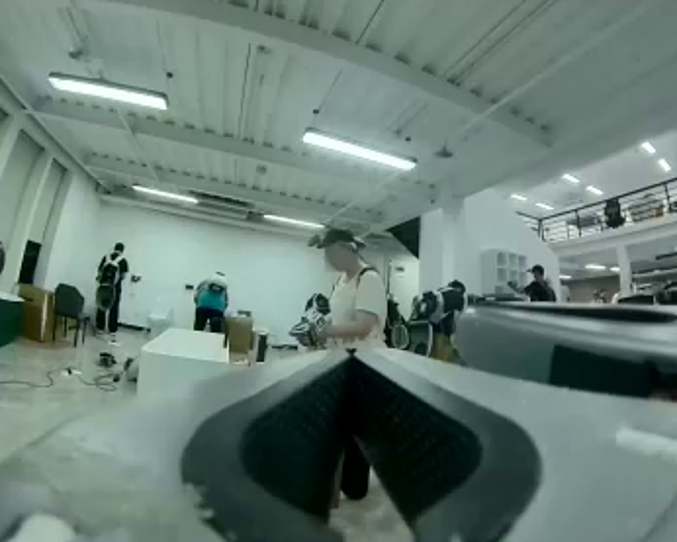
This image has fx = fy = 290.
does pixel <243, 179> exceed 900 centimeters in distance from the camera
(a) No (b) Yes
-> a
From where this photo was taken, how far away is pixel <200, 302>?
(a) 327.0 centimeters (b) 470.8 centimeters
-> b
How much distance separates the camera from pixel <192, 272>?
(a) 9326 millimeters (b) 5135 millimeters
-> b
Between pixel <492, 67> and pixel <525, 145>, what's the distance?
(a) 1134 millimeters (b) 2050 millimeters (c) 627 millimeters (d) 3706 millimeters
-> a
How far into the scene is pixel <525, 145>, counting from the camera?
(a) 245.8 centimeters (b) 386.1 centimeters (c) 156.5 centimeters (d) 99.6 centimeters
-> a
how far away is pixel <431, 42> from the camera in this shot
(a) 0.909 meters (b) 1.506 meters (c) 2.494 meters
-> b
